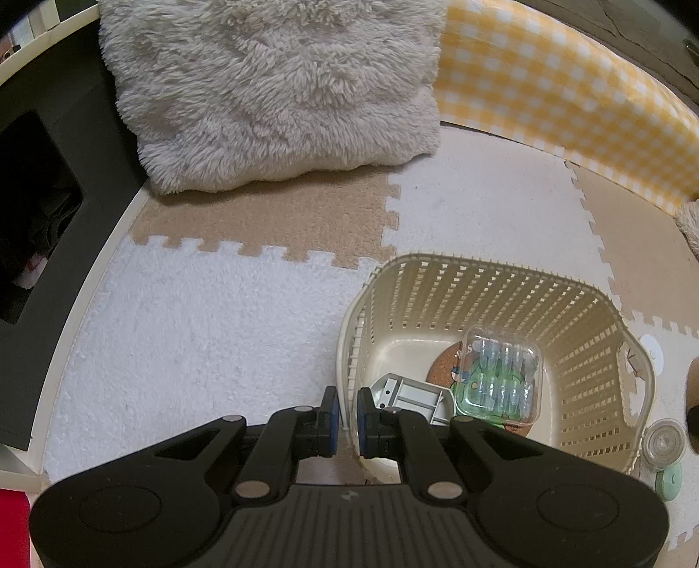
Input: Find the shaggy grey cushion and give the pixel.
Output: 271,88
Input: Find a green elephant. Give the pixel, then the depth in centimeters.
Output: not visible
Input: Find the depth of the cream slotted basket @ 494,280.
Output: 19.8 cm
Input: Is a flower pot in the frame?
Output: no
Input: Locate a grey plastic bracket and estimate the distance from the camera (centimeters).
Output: 411,396, 22.1 cm
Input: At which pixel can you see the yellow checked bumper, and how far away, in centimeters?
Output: 568,105, 30.7 cm
